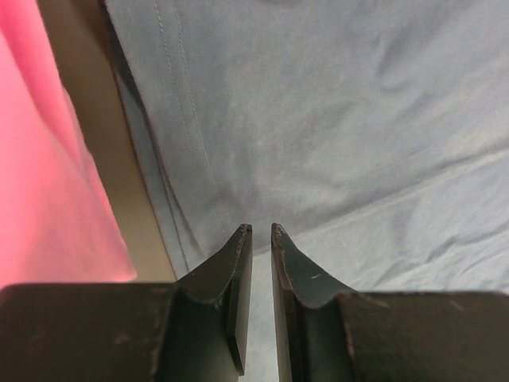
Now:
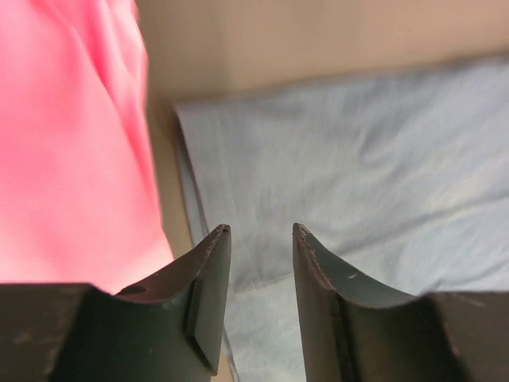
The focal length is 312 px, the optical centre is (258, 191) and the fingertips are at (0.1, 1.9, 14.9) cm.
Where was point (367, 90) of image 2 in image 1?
out of view
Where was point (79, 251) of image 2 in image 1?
out of view
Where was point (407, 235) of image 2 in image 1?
[423, 187]
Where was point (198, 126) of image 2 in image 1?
[138, 16]
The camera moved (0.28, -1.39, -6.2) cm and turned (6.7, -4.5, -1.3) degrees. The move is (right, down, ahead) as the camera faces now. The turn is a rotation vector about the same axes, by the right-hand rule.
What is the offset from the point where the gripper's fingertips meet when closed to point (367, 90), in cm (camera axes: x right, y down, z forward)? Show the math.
Same point in image 1: out of view, so can't triangulate
Depth ≈ 20.9 cm
Right of the camera = (x − centre x) × depth ÷ focal length = (367 − 258) × 20.9 ÷ 312 = 7.3 cm
Down from the camera = (y − centre y) × depth ÷ focal length = (90 − 191) × 20.9 ÷ 312 = -6.8 cm
From the fingertips = (right, down, depth) − fingertips = (7.3, -6.8, 20.9) − (0.1, 1.9, 14.9) = (7.2, -8.7, 6.0) cm
If I closed now, would that point be between the fingertips? no
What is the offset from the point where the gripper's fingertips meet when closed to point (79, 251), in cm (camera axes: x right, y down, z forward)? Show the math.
Same point in image 1: out of view, so can't triangulate
Depth ≈ 14.1 cm
Right of the camera = (x − centre x) × depth ÷ focal length = (79 − 258) × 14.1 ÷ 312 = -8.1 cm
Down from the camera = (y − centre y) × depth ÷ focal length = (251 − 191) × 14.1 ÷ 312 = 2.7 cm
From the fingertips = (right, down, depth) − fingertips = (-8.1, 2.7, 14.1) − (0.1, 1.9, 14.9) = (-8.2, 0.8, -0.8) cm
If I closed now, would that point be between the fingertips? no
